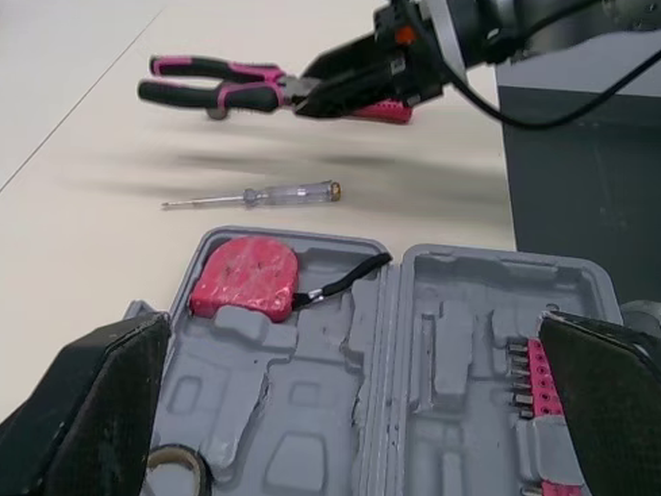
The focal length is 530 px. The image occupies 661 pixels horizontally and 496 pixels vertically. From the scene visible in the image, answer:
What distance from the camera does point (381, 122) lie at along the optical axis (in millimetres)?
464

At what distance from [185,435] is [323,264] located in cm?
13.7

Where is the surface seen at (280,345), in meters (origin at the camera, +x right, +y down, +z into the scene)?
(-0.028, 0.054, 0.290)

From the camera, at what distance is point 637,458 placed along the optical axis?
0.07m

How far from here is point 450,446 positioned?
252 millimetres

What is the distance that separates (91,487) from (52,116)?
1.689 ft

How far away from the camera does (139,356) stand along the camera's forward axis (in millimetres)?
80

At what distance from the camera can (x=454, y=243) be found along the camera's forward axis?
1.184 feet

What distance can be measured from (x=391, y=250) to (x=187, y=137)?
0.706 feet

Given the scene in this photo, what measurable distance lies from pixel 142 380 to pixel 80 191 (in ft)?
1.23

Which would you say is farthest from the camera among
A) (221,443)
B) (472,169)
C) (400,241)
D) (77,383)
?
(472,169)

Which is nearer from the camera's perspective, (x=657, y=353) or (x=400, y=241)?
(x=657, y=353)

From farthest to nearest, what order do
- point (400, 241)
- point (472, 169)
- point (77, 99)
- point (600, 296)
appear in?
point (77, 99)
point (472, 169)
point (400, 241)
point (600, 296)

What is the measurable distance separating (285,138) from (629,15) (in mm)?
253

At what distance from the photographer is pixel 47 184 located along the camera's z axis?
0.42 meters

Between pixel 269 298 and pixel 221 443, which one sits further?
pixel 269 298

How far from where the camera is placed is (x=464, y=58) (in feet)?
1.09

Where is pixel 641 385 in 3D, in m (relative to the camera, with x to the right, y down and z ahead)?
(0.042, 0.019, 0.073)

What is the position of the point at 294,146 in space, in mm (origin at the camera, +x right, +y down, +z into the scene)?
(-31, -83, 443)

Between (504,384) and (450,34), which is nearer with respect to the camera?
(504,384)

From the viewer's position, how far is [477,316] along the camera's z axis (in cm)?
30.7

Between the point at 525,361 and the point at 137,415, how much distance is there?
0.24m

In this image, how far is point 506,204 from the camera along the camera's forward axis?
1.267 feet
